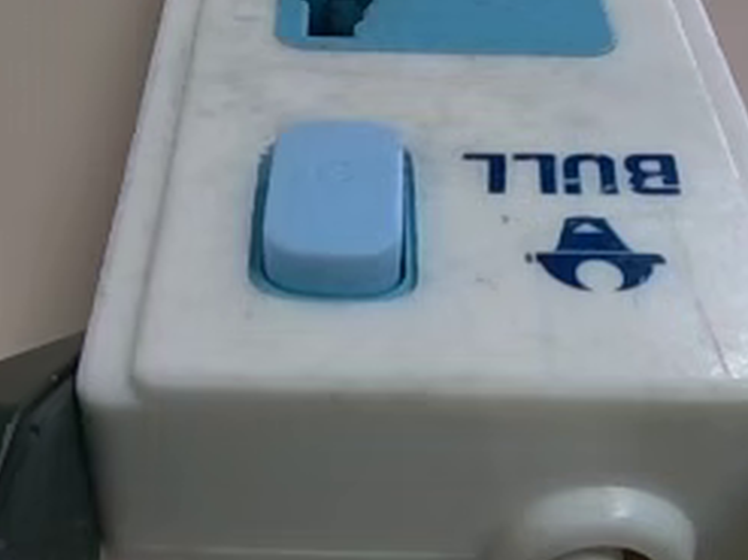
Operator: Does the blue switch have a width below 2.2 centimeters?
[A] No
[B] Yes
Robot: B
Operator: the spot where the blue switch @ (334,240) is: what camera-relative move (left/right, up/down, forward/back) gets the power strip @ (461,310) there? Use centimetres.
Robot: Left: 0.9 centimeters, then up: 0.5 centimeters, then forward: 0.0 centimeters
